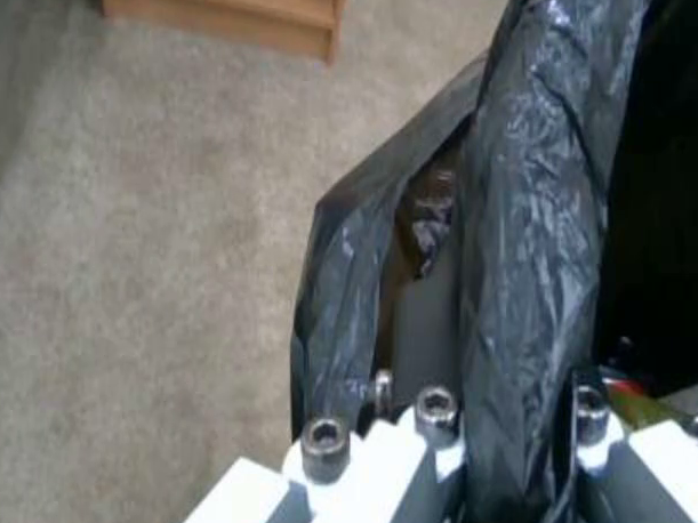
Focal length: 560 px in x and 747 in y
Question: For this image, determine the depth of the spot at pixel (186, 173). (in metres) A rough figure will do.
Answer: 0.86 metres

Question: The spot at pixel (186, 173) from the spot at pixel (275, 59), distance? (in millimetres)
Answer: 276 millimetres

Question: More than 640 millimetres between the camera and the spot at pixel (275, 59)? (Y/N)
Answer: Y

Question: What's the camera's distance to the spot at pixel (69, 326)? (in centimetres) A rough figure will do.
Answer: 70 centimetres

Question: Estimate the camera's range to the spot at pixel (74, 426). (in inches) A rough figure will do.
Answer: 26 inches

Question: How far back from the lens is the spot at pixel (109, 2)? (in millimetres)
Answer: 976 millimetres

